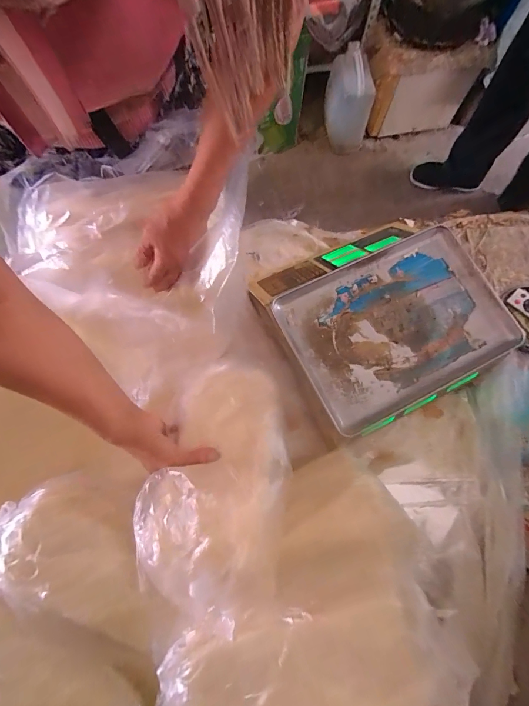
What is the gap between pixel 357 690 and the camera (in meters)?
0.33

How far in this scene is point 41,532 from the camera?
0.42 m

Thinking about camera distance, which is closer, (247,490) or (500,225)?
(247,490)

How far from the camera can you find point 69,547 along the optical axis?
428 millimetres

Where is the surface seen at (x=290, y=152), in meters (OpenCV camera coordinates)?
(0.101, -0.772, 1.293)

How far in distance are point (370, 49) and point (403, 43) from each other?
0.354ft

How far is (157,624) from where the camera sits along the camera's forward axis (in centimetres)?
41.0

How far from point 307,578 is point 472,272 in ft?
1.68

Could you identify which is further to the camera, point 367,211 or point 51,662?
point 367,211

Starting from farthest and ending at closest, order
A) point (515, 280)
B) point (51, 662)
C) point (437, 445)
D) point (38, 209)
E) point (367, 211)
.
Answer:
point (367, 211), point (515, 280), point (437, 445), point (38, 209), point (51, 662)

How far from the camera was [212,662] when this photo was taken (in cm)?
36.9

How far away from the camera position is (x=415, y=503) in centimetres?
54.9

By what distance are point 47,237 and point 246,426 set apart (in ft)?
1.32

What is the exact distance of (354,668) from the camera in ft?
1.09

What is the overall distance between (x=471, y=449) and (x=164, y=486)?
474 millimetres

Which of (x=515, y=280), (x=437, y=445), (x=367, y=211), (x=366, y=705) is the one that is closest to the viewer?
(x=366, y=705)

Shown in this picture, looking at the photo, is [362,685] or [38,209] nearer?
[362,685]

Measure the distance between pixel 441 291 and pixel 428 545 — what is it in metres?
0.37

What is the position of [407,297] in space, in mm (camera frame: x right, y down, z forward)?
(228, -88, 537)

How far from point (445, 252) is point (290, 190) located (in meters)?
0.89

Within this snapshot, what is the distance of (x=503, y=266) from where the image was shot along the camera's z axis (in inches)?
26.66

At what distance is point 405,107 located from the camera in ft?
3.81

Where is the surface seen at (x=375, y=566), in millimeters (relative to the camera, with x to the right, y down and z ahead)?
(127, 244, 382)
